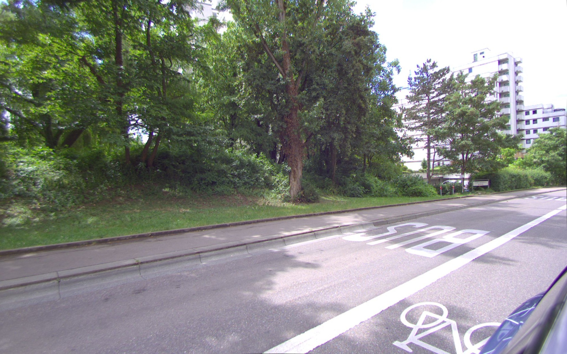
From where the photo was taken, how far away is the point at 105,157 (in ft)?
43.1

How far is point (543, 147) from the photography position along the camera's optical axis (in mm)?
39138

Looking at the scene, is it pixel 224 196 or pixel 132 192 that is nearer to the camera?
pixel 132 192

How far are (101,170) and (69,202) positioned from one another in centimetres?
279

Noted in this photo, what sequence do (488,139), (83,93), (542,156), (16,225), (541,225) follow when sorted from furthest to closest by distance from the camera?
(542,156)
(488,139)
(83,93)
(541,225)
(16,225)

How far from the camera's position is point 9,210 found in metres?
8.64

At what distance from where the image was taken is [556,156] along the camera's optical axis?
119ft

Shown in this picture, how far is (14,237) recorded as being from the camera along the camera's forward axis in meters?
5.81

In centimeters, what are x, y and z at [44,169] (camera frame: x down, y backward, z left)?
(-17, -1119, 898)

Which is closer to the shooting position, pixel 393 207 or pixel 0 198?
pixel 0 198

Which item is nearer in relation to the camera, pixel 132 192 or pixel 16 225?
pixel 16 225

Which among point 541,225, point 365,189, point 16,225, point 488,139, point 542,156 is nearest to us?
point 16,225

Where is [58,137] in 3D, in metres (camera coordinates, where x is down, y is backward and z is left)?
(-2.52, -21.07, 15.91)

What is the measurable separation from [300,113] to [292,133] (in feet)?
3.53

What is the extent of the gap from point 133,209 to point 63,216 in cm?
191

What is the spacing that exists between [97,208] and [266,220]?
5796 millimetres

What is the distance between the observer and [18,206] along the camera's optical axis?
895 centimetres

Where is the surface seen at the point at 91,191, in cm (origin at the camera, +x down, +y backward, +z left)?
(64, -1069, 686)

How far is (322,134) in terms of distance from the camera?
13.8m

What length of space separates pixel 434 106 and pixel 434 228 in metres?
25.0

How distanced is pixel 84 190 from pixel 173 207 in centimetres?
321

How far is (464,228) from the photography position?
8.21 metres

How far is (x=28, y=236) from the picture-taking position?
6.16 meters
